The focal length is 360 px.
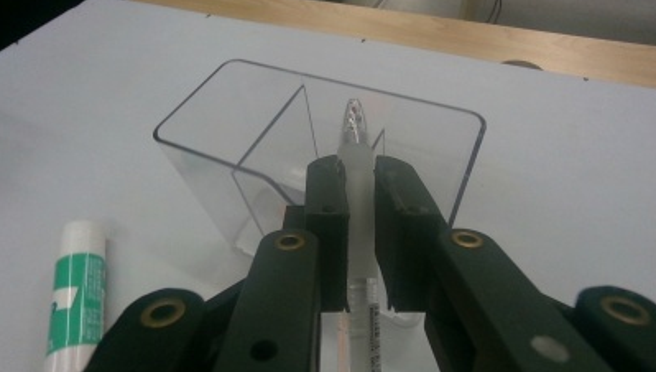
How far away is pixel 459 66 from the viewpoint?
0.326m

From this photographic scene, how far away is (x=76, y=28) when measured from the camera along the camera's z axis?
0.445m

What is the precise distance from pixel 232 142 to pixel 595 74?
341 millimetres

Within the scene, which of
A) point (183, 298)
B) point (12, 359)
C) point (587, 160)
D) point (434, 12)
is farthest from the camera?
point (434, 12)

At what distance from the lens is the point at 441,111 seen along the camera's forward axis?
148mm

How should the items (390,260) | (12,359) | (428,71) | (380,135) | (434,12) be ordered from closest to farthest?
(390,260), (380,135), (12,359), (428,71), (434,12)

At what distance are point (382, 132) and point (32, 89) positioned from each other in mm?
394

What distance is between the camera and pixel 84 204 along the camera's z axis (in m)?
0.267

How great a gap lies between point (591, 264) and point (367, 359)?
0.188 metres

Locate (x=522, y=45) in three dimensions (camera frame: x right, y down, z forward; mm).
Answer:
(202, -147, 369)

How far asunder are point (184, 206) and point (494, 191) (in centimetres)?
21.6

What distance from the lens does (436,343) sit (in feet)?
0.244

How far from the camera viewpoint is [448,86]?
310 millimetres

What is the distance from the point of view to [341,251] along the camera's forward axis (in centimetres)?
8.0

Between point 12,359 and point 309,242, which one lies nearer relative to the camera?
point 309,242

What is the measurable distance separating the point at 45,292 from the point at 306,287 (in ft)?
0.803

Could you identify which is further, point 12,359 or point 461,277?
point 12,359

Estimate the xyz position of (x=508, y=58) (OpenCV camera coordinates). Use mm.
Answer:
(182, -129, 358)

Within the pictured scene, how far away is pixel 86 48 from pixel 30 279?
0.296 m

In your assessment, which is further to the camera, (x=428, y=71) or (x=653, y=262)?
(x=428, y=71)

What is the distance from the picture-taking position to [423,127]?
0.158 m

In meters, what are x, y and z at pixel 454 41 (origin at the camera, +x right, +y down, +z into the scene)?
(0.137, -0.155, 0.384)

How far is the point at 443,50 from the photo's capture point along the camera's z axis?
1.241ft
